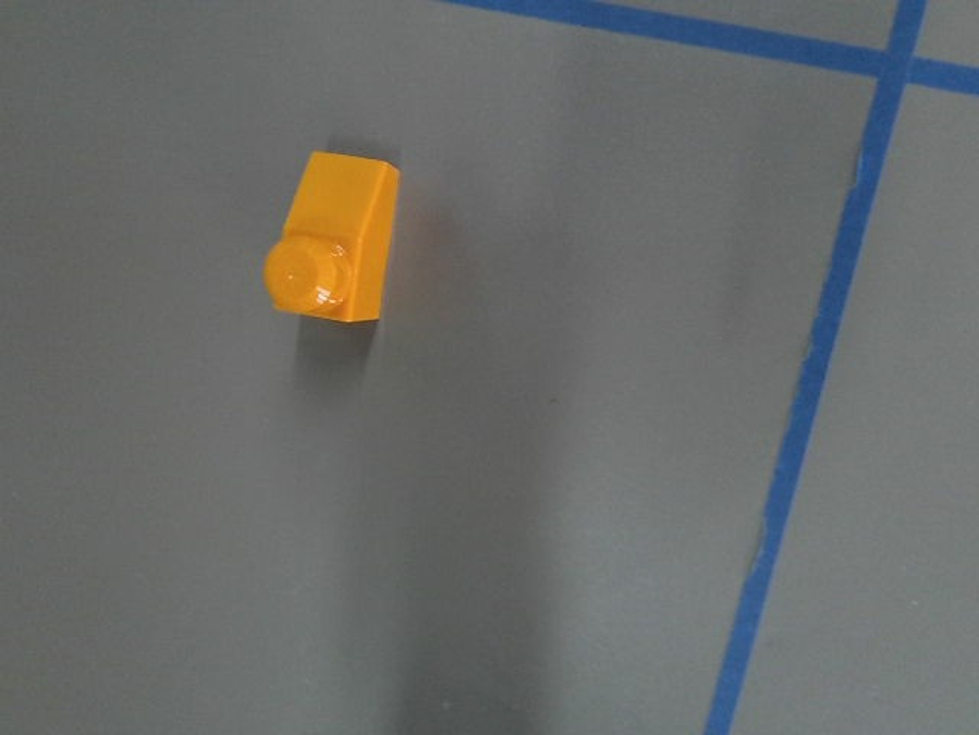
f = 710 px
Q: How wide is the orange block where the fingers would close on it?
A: Approx. 0.042 m
